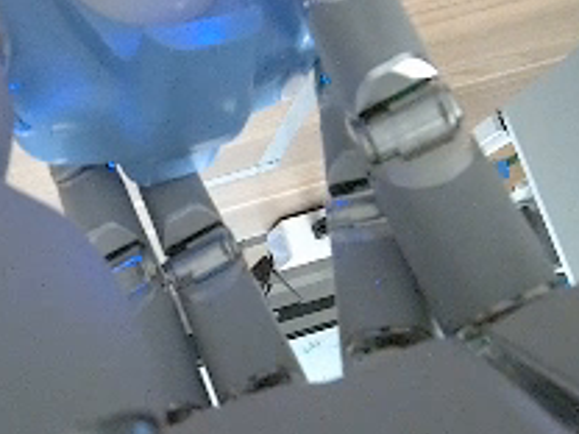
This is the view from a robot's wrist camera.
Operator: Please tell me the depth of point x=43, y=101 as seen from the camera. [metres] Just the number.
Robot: 0.11
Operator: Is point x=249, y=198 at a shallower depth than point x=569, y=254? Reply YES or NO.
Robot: YES
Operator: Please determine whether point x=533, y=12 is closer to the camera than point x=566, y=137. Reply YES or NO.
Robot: YES
